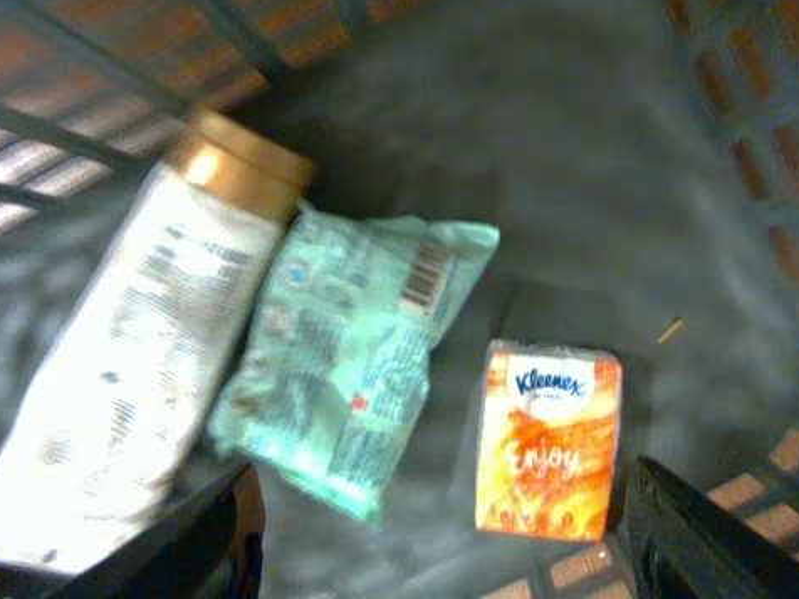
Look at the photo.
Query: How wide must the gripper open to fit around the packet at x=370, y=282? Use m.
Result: 0.070 m
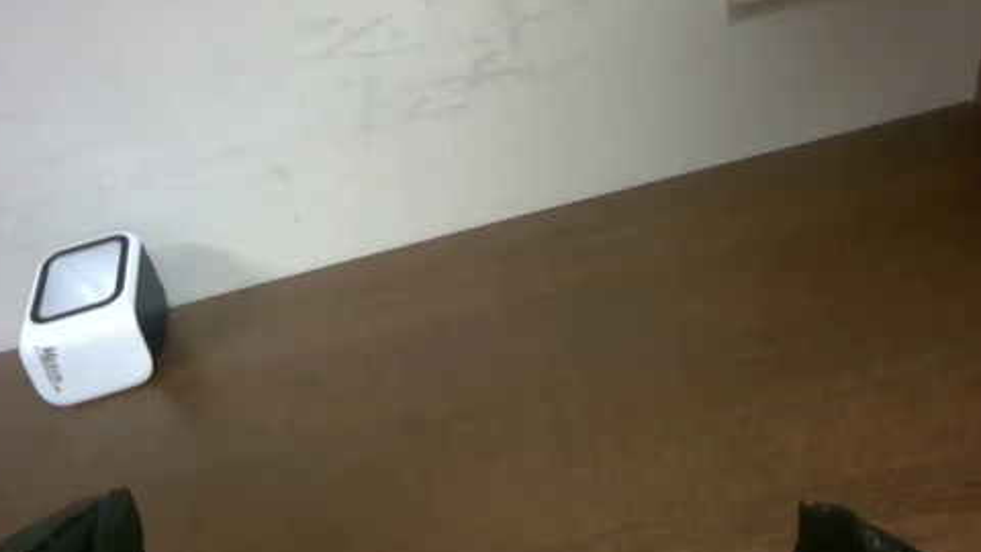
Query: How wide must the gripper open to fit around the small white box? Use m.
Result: 0.115 m
